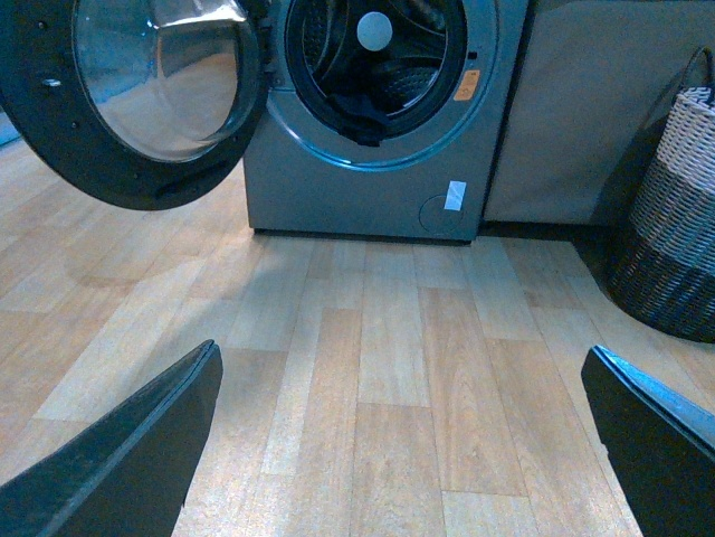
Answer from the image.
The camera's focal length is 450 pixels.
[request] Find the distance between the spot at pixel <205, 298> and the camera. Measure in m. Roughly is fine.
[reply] 1.02 m
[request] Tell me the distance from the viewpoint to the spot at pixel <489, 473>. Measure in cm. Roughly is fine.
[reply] 68 cm
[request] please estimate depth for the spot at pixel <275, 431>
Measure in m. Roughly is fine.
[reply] 0.73 m
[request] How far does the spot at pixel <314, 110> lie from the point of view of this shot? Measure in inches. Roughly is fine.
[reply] 41 in
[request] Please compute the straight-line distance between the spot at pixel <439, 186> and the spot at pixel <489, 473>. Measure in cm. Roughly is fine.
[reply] 70 cm
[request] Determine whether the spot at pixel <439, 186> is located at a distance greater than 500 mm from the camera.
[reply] yes
